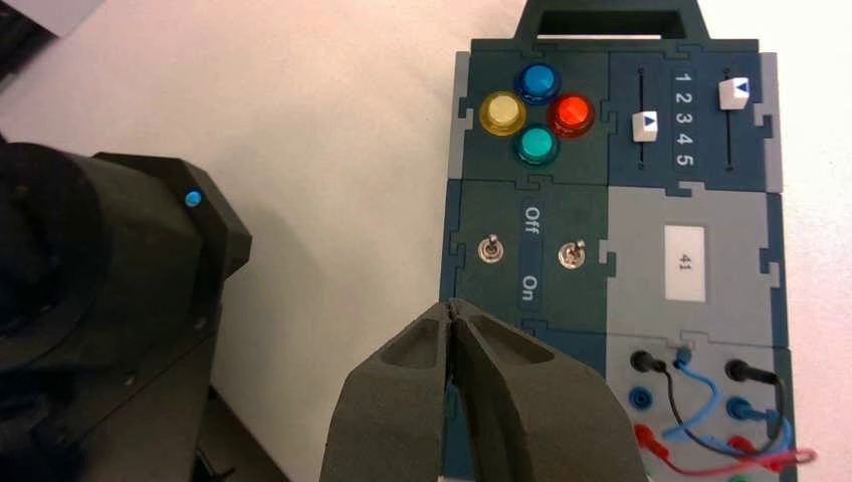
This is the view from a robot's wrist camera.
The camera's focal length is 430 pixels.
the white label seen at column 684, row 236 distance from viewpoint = 28 cm
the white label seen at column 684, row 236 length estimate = 5 cm
